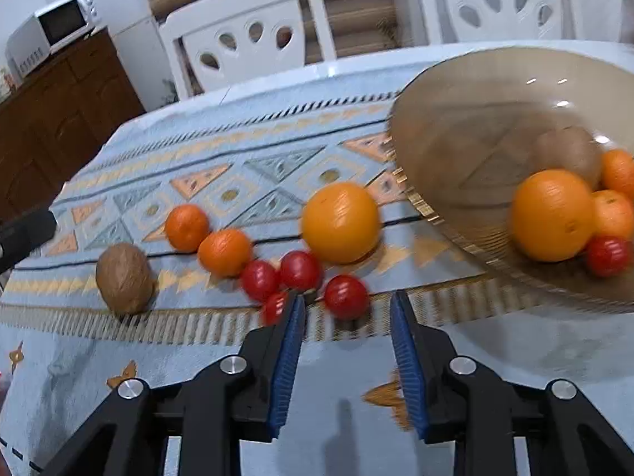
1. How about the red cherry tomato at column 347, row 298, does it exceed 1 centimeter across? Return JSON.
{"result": true}
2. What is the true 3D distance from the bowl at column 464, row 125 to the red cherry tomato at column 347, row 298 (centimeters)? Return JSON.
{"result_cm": 19.1}
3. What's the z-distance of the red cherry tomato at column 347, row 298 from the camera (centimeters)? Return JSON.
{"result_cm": 19.7}
